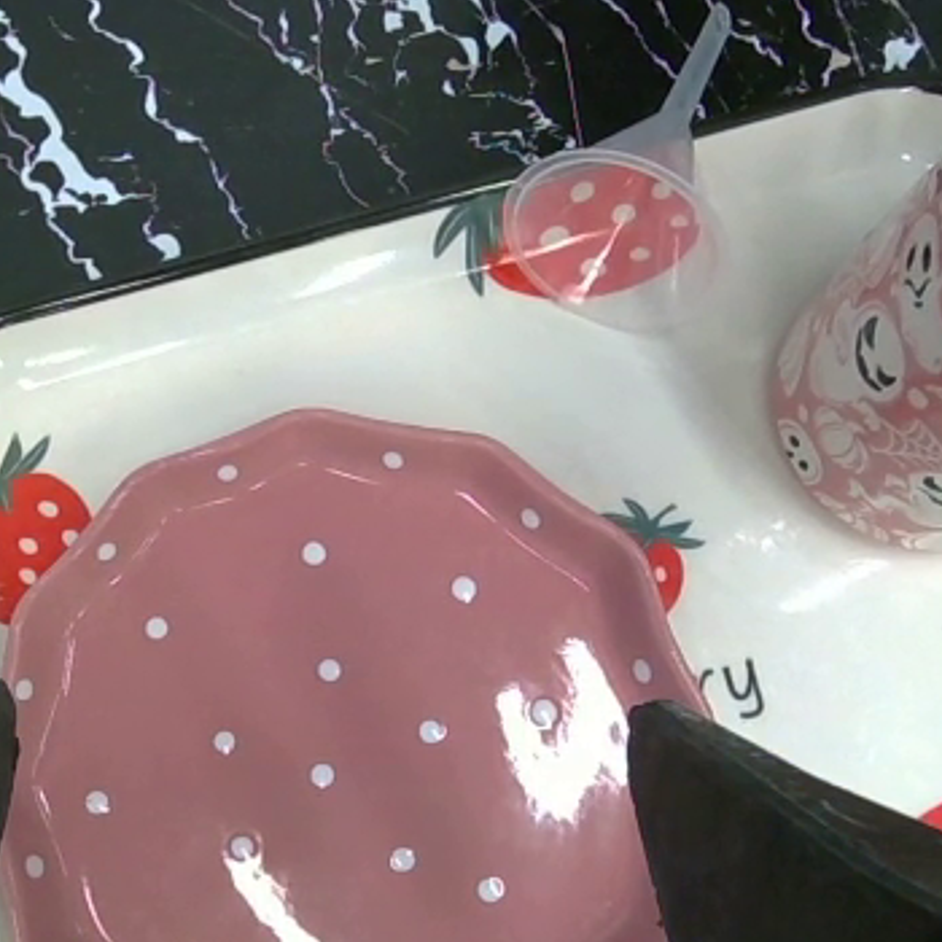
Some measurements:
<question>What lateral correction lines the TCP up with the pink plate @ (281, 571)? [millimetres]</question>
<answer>16 millimetres to the left.</answer>
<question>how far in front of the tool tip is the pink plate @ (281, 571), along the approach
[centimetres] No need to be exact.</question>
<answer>11 centimetres.</answer>
